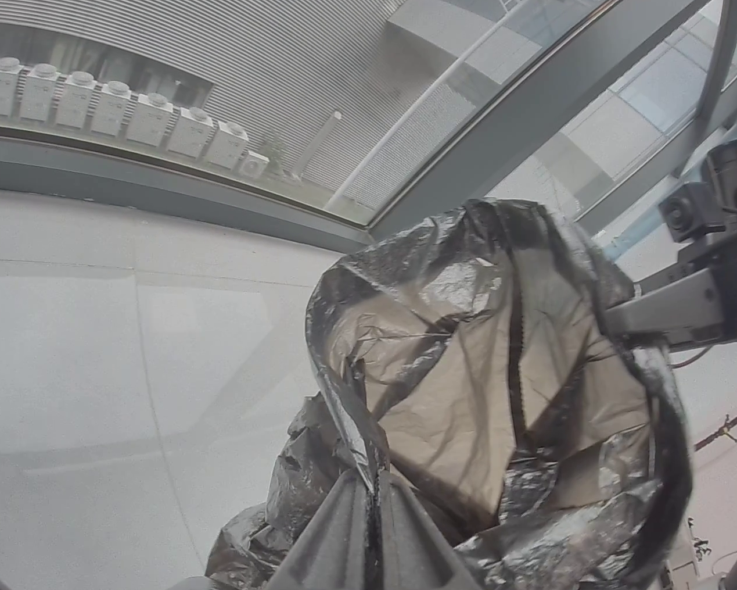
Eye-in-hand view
does the point at (105, 431) sit closer to the lens than the point at (267, 375) does
(yes/no)
yes
does the point at (208, 452) sit closer to the lens than the point at (189, 263) does
(yes/no)
yes
does the point at (595, 220) sit closer to the lens than the point at (503, 104) does
(yes/no)
no
What is the true 3D distance from the point at (595, 220) to the point at (503, 104)?
146.8cm
How far does the point at (391, 147) lie from the point of view of this shot?
71.2cm
